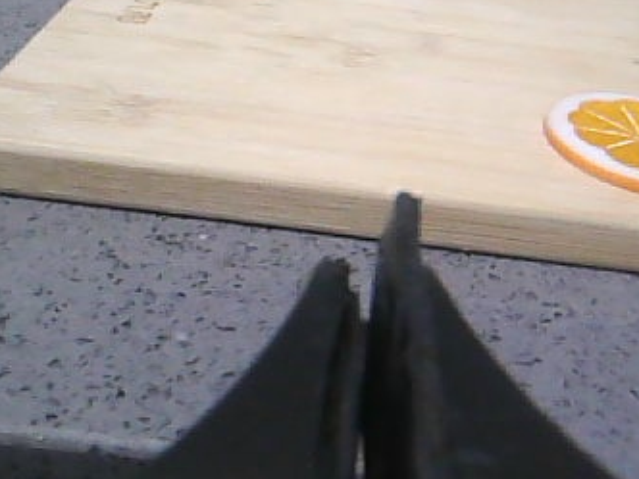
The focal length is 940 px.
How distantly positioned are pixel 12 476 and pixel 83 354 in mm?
28

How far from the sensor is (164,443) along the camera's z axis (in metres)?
0.197

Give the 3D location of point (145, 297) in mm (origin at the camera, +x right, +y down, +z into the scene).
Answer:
(-41, 13, 232)

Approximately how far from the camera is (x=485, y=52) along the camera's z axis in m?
0.328

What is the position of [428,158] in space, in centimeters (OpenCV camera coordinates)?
(3.1, -2.3, 26.5)

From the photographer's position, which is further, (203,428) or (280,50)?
(280,50)

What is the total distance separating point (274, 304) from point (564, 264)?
8.2 cm

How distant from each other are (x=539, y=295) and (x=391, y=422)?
0.153 metres

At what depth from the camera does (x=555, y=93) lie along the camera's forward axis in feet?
1.001

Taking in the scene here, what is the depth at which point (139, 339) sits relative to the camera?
22.1 cm

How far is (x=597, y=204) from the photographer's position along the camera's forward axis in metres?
0.251

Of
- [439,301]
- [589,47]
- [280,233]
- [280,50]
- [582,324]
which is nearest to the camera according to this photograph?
[439,301]

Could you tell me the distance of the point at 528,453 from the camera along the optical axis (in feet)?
0.256

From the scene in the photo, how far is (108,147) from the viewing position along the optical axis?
25.7 cm

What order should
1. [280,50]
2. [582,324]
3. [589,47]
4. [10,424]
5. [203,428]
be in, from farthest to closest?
[589,47]
[280,50]
[582,324]
[10,424]
[203,428]

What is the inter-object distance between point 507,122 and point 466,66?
40 mm

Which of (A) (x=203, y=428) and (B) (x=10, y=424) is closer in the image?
(A) (x=203, y=428)

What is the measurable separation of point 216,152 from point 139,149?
2.0 centimetres

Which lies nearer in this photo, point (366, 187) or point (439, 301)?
point (439, 301)

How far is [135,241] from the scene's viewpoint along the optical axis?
0.250 meters

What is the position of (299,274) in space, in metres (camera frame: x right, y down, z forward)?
(-0.005, 0.009, 0.243)

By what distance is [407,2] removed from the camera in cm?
36.2

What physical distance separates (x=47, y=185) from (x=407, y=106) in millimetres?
107
